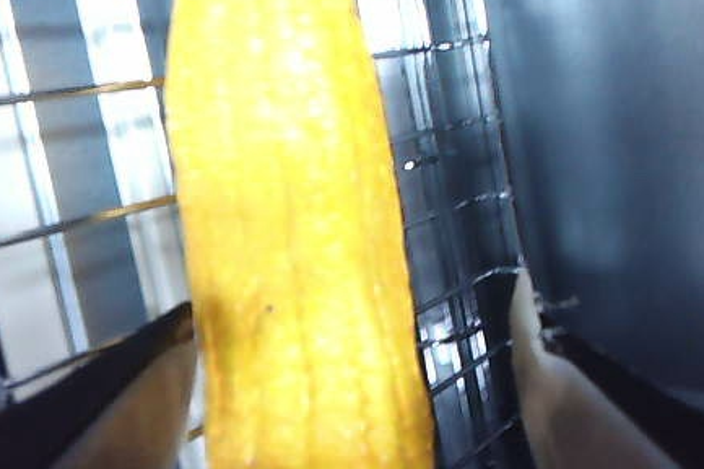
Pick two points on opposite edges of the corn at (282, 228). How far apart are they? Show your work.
Physical size ≈ 4.0 cm
Edge pixels: (184, 240), (400, 214)
Size in the image = √((400 - 184)² + (240 - 214)²) = 218 px
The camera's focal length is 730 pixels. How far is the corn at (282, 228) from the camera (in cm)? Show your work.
Depth = focal length × physical size / size in the image = 730 × 4.0 / 218 = 13.4 cm
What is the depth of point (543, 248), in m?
0.29
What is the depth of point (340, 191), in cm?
12.9
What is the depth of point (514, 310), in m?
0.14
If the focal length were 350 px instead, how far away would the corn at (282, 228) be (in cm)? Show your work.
Depth = focal length × physical size / size in the image = 350 × 4.0 / 218 = 6.4 cm
